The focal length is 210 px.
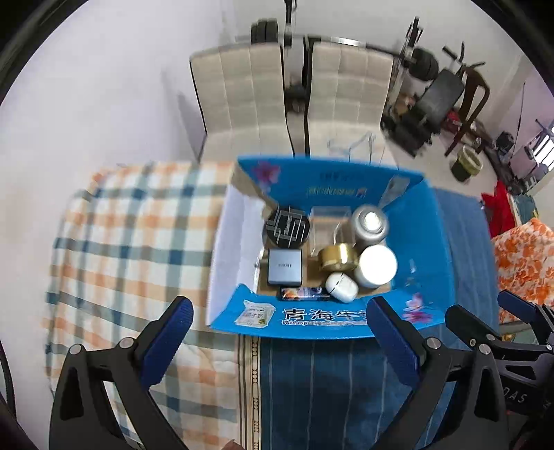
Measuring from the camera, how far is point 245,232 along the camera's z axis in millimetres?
347

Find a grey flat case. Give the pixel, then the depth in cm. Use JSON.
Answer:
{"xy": [285, 267], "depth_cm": 32.6}

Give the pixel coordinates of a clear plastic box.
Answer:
[327, 222]

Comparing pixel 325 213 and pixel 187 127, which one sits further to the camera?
pixel 187 127

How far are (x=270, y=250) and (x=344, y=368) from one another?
0.24 meters

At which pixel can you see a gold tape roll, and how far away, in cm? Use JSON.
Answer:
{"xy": [338, 257], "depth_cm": 30.9}

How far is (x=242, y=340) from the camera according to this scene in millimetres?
315

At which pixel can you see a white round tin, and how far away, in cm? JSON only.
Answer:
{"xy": [377, 266], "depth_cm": 31.1}

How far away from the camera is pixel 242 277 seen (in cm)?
33.2

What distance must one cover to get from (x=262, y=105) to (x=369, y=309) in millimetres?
991

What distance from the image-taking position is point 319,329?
225 mm

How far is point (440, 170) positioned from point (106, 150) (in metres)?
2.16

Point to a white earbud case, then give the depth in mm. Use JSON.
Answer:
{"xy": [341, 286], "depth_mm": 313}

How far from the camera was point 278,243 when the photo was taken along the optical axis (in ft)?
1.14

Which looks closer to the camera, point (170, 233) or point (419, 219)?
point (419, 219)

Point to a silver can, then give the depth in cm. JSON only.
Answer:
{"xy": [369, 223], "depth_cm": 32.4}

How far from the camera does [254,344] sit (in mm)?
312

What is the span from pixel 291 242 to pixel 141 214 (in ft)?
1.13

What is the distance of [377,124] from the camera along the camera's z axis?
91.1cm

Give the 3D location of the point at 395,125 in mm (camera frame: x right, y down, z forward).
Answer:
(968, -898, 1385)

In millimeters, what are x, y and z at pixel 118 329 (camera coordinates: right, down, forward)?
(-330, 196, 314)

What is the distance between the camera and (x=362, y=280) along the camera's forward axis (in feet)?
1.04

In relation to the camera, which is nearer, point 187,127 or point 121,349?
point 121,349
